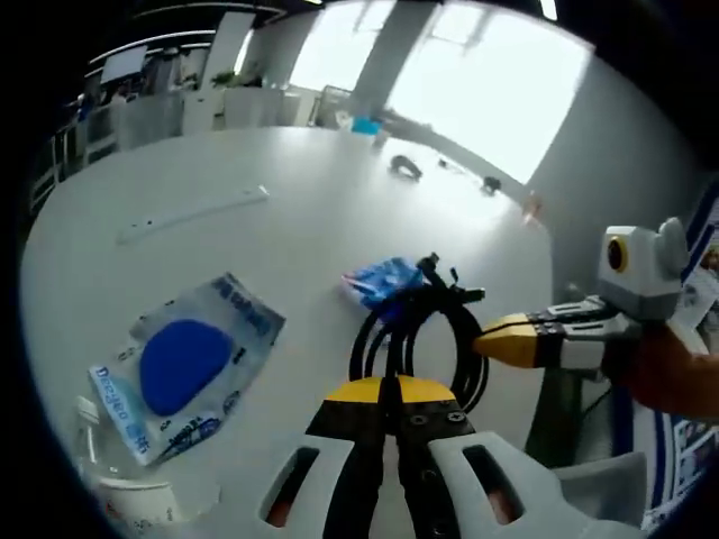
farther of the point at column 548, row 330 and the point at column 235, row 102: the point at column 235, row 102
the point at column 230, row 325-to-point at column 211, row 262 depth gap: 5 centimeters
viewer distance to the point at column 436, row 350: 29 centimeters
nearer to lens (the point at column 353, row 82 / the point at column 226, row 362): the point at column 226, row 362
